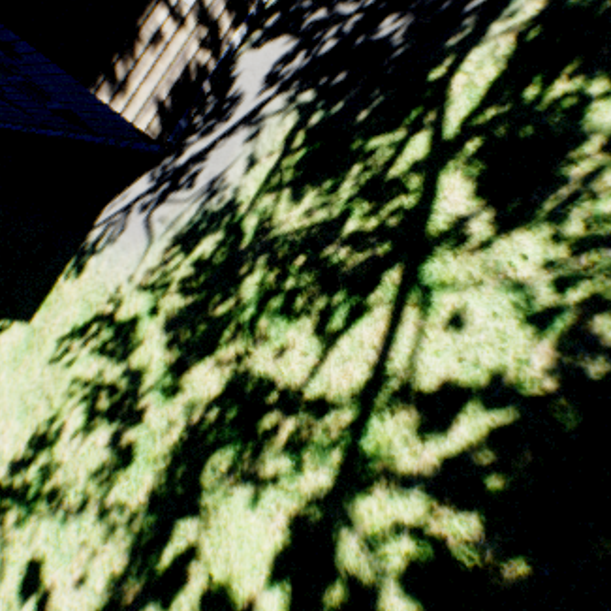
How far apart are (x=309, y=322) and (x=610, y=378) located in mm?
2929

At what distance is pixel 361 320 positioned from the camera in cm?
579

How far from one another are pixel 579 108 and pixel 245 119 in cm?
505

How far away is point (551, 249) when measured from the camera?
481 cm

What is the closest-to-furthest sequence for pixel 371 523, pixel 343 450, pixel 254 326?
pixel 371 523
pixel 343 450
pixel 254 326

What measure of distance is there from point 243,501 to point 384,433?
155 cm

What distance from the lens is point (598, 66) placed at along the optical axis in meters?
5.19

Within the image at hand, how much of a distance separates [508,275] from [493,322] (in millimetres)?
427

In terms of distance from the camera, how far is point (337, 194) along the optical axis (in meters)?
6.75

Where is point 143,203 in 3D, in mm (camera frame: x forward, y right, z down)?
(9541, -2526, -1649)

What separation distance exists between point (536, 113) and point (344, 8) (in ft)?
13.9

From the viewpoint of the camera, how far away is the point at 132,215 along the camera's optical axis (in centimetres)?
960

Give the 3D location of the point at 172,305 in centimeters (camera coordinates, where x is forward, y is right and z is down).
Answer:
(786, -167, -5)

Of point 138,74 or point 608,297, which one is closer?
point 608,297

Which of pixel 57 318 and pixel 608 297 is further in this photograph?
pixel 57 318

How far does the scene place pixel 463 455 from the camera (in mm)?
4647

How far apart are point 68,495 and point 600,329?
6.13 m

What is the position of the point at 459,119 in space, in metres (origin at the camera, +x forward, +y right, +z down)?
(6.03, 1.63, -1.97)

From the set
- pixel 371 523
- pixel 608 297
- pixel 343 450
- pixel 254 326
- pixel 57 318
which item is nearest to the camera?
pixel 608 297

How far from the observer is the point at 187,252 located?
8.16m

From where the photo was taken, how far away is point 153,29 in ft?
29.3

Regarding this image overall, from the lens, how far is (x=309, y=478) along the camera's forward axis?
17.9ft

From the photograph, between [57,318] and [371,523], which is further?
[57,318]
